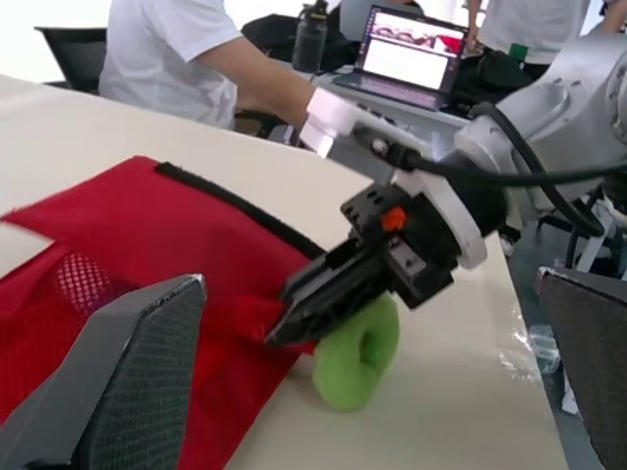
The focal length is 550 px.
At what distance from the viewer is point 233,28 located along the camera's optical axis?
94.9 centimetres

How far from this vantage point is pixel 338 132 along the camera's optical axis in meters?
0.227

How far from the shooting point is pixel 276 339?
0.909 feet

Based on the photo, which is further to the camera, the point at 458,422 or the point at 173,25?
the point at 173,25

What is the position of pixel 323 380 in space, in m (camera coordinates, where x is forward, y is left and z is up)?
(0.283, -0.005, -0.077)

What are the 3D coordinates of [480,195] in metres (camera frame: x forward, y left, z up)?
(0.269, -0.084, 0.020)

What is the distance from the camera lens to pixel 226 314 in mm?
292

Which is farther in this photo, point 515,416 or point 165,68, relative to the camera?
point 165,68

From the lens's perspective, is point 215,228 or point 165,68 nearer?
point 215,228

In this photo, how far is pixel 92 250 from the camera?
0.284m

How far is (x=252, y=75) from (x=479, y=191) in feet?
2.488

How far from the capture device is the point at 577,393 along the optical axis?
0.088 meters

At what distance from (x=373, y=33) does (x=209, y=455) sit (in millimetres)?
1336

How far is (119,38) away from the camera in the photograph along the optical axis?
3.154 ft

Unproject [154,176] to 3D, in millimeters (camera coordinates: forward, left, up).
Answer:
(337, 98, 36)

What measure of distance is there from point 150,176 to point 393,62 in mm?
1202

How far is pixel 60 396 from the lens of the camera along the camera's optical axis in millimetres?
63

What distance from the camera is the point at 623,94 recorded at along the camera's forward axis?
0.257 metres

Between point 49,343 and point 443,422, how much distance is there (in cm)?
21.3

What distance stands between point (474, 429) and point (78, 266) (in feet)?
0.801

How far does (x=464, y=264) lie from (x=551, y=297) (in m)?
0.166
